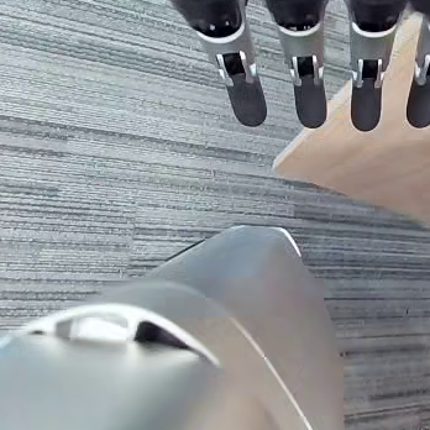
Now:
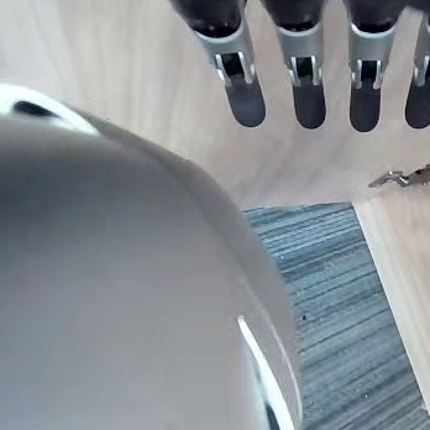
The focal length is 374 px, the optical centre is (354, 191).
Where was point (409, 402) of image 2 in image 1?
out of view
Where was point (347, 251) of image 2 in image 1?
out of view
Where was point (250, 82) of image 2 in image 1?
on the gripper
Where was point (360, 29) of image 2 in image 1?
on the gripper
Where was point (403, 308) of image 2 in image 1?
out of view
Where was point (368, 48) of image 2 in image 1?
on the gripper
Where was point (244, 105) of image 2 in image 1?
on the gripper
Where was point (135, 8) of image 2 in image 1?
out of view
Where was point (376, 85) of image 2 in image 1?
on the gripper
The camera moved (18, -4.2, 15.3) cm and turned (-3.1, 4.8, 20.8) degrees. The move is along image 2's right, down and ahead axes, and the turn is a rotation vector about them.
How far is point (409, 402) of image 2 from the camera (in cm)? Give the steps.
Match in image 1: out of view, so can't triangulate
Depth by eye ≈ 58.2 cm
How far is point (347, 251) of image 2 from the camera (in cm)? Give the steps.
Match in image 1: out of view, so can't triangulate
Depth by eye ≈ 60.8 cm
